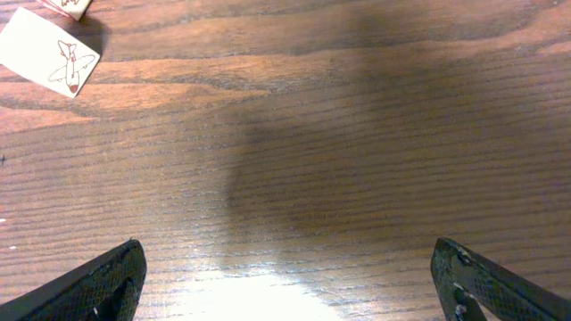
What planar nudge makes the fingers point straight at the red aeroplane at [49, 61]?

12.1 cm to the left and 5.6 cm up.

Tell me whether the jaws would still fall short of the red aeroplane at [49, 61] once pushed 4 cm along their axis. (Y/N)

Y.

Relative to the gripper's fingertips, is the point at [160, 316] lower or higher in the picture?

Lower.

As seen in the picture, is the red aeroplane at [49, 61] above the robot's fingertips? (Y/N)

Y.

